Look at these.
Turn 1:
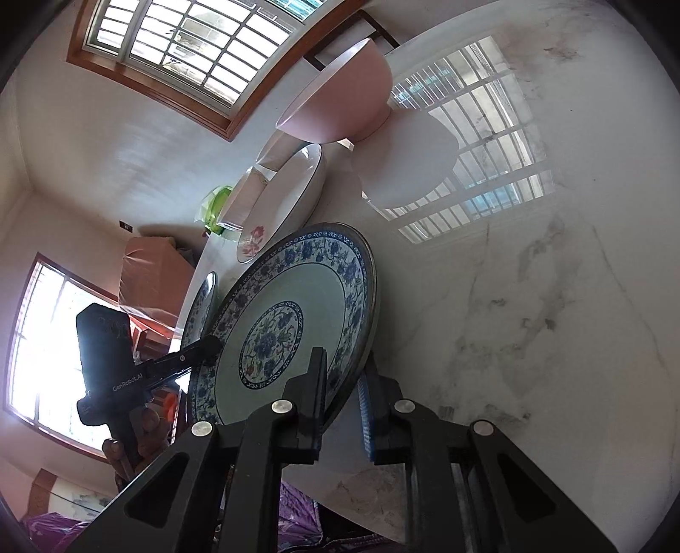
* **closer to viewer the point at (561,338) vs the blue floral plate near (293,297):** The point at (561,338)
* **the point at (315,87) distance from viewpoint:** 11.2 inches
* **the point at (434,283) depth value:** 5.0 inches
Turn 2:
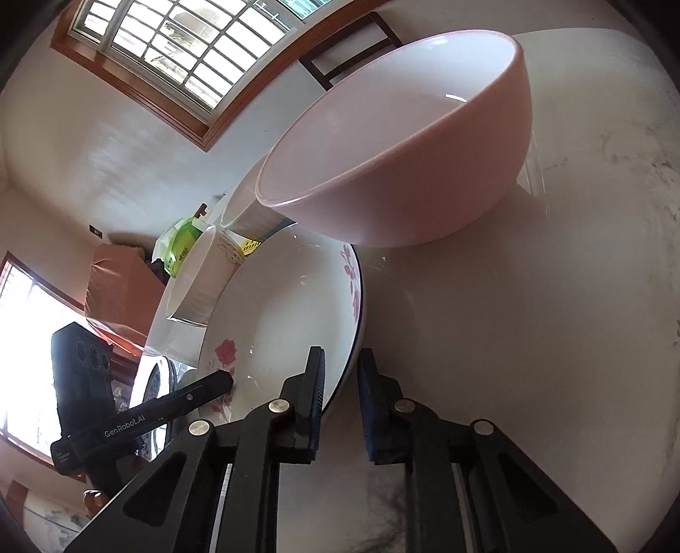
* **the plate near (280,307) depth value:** 8.1 inches
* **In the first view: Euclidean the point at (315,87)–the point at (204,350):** 13.5 inches
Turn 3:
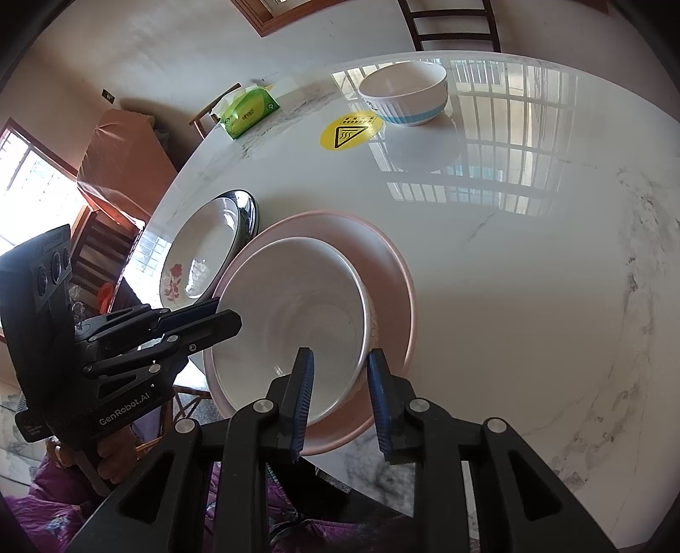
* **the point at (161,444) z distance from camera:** 2.0 inches
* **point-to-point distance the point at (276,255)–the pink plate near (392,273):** 2.9 inches
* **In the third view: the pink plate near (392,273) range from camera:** 5.4 inches
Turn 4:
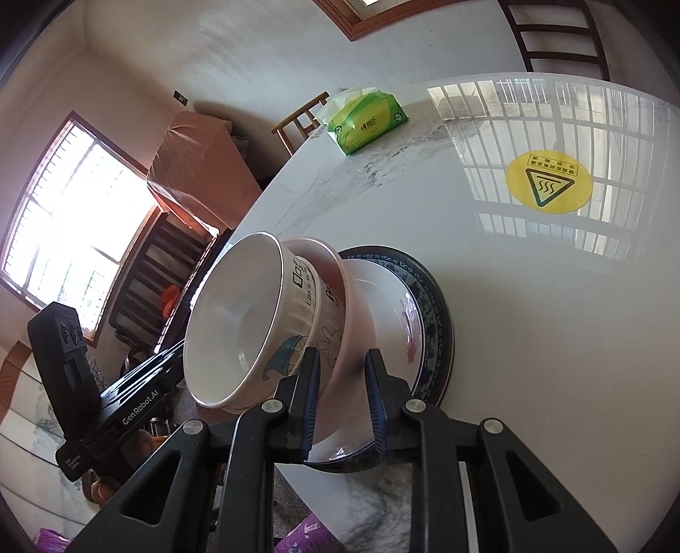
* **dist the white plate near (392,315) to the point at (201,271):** 94.6 inches
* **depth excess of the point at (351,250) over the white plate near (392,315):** 2.2 inches
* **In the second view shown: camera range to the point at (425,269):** 5.9 inches
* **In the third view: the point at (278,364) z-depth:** 6.8 inches
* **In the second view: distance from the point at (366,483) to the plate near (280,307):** 5.7 inches
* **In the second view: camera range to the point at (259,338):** 8.1 inches
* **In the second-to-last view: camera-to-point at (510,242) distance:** 7.2 inches
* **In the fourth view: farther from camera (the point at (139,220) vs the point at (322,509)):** The point at (139,220)
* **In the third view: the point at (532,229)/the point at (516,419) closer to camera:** The point at (516,419)
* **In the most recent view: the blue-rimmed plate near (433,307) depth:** 6.4 inches
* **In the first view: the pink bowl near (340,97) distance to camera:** 7.8 inches
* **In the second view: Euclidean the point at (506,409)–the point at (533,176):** 5.4 inches
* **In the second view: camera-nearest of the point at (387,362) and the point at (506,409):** The point at (506,409)
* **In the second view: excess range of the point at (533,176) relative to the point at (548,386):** 1.8 inches
